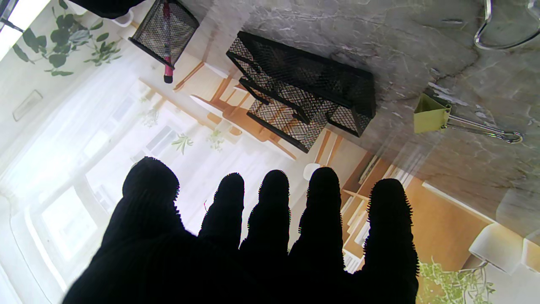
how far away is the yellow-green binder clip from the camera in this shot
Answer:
220 mm
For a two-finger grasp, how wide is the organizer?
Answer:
117 mm
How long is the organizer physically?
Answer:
186 mm
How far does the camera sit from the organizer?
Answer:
288 mm
